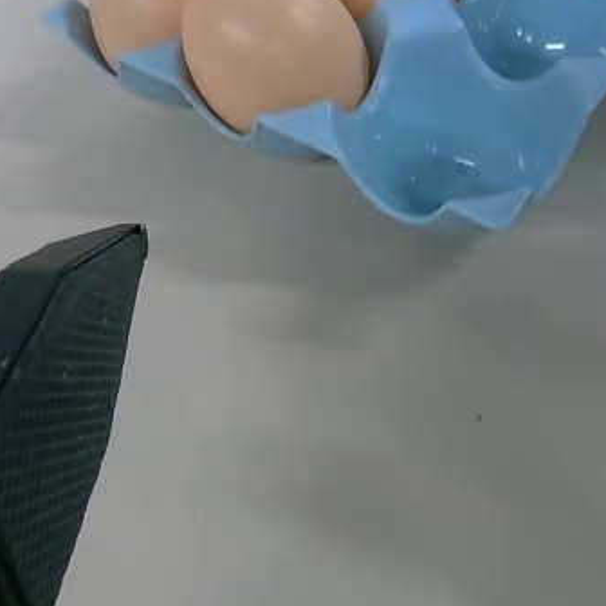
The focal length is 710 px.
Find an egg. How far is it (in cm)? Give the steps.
Location: (271, 42)
Edges: (187, 58), (352, 21)
Span in the image = sqrt((352 - 187)**2 + (58 - 21)**2) = 169 px
Real span ~ 3.8 cm
Distance from the camera = focal length * real span / span in the image = 710 * 3.8 / 169 = 16.0 cm
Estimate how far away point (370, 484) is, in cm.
12.3
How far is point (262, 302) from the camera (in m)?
0.161
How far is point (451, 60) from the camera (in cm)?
16.3
